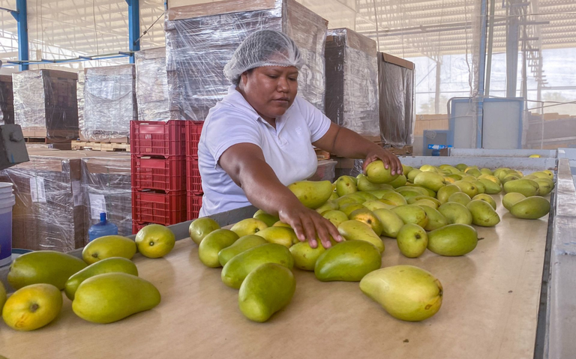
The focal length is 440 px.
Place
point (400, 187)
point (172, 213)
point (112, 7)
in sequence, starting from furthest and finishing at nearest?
point (112, 7) → point (172, 213) → point (400, 187)

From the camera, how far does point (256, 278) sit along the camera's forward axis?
3.04 ft

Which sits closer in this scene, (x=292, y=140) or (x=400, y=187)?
(x=400, y=187)

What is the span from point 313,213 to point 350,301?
36 centimetres

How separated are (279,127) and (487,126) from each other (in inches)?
217

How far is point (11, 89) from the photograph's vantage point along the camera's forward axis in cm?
757

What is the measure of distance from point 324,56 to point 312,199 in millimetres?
3040

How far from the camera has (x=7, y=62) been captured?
11.7 metres

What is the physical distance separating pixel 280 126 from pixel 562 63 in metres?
7.13

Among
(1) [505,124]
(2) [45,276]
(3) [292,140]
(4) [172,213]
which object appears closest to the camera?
(2) [45,276]

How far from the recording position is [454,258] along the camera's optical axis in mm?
1332

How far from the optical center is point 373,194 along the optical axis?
6.34ft

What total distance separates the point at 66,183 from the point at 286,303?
14.3ft

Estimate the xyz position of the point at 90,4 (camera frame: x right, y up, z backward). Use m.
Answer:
(-5.43, 4.80, -12.07)

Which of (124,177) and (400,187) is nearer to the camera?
(400,187)

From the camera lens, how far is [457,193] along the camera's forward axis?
1898mm

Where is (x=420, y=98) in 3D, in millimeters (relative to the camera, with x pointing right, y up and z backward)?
(2755, 1686, -9148)

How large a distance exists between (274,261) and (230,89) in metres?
1.57

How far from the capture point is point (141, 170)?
4.10 metres

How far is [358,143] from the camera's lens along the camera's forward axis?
272 cm

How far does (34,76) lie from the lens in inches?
251

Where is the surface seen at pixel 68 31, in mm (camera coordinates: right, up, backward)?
(-6153, 4144, -12328)

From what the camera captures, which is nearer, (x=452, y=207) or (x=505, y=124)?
(x=452, y=207)
